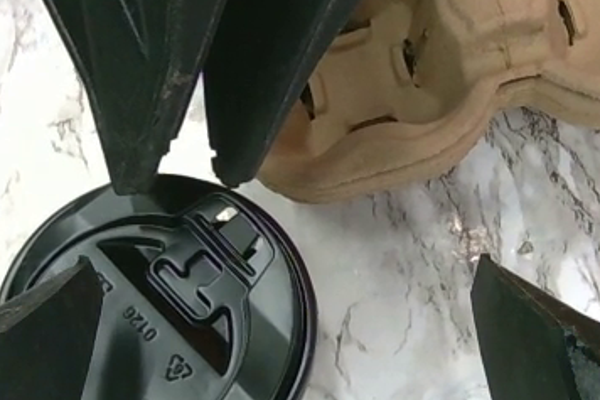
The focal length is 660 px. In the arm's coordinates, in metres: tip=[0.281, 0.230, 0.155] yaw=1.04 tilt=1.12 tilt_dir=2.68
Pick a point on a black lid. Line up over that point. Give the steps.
Black lid: at (206, 341)
Going straight down, the gripper lands at: (304, 297)
Gap right in the picture ≈ -0.025 m
Gap up in the picture ≈ -0.011 m
Picture right, in the arm's axes = (cos(yaw), sin(yaw)) = (cos(1.04), sin(1.04)) = (0.506, 0.862)
Picture up, in the arm's axes = (-sin(yaw), cos(yaw)) = (-0.862, 0.506)
Move = gap right × picture right + gap up × picture up = -0.025 × (0.506, 0.862) + (-0.011) × (-0.862, 0.506) = (-0.003, -0.027) m
Target = tip + move = (0.281, 0.230) + (-0.003, -0.027) = (0.278, 0.203) m
Distance to move = √((-0.003)² + (-0.027)²) = 0.027 m
Lined up to begin with (within 0.02 m)? 0.027 ≥ 0.02, so no
